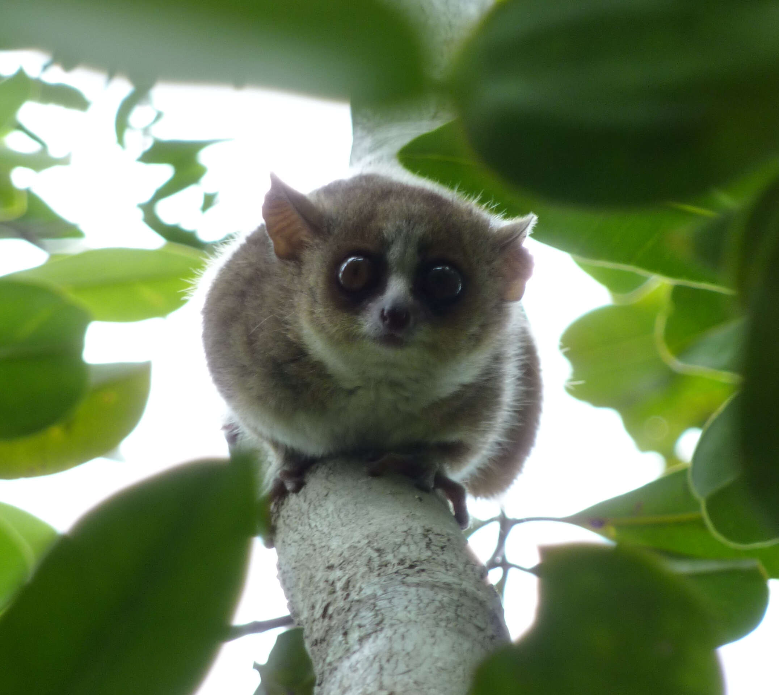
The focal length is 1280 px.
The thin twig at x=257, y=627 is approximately 0.1 inches in width.
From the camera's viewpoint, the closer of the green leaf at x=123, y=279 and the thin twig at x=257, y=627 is the thin twig.
